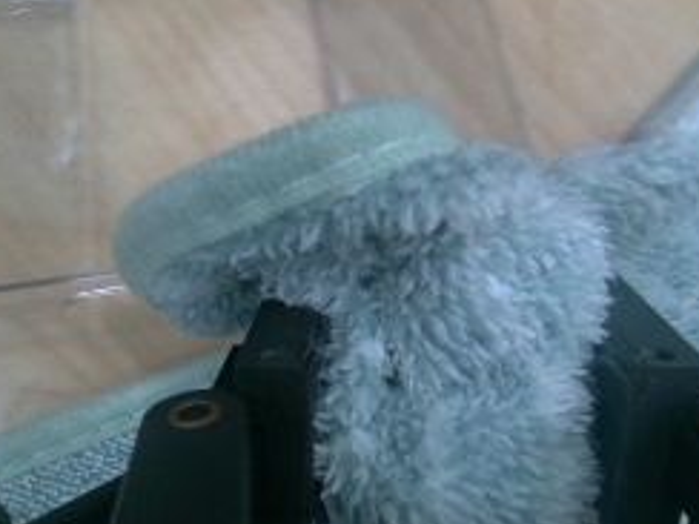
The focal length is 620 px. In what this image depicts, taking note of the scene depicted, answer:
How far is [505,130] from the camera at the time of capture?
142 millimetres

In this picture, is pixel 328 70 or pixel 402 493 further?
pixel 328 70

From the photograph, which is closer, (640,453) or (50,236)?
(640,453)

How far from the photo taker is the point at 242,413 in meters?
0.069

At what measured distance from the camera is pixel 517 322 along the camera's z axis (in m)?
0.081

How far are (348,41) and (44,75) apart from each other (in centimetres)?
7.0

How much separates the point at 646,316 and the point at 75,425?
8.5cm

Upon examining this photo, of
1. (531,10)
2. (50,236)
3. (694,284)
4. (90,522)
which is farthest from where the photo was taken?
(531,10)

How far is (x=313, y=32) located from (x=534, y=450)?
112 mm

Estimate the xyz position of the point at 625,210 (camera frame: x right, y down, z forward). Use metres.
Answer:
(0.048, -0.009, 0.106)

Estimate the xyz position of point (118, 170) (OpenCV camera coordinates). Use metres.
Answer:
(-0.049, -0.020, 0.138)

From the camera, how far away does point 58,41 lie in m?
0.148

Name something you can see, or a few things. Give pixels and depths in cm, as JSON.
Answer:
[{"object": "green cloth", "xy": [468, 316], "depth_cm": 8.1}]

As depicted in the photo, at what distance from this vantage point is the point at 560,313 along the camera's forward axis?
0.081 m

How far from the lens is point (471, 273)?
0.274 ft

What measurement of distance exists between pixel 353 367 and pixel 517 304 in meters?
0.023

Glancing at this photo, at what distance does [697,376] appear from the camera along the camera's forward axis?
0.069 meters

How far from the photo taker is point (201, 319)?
9.9 cm
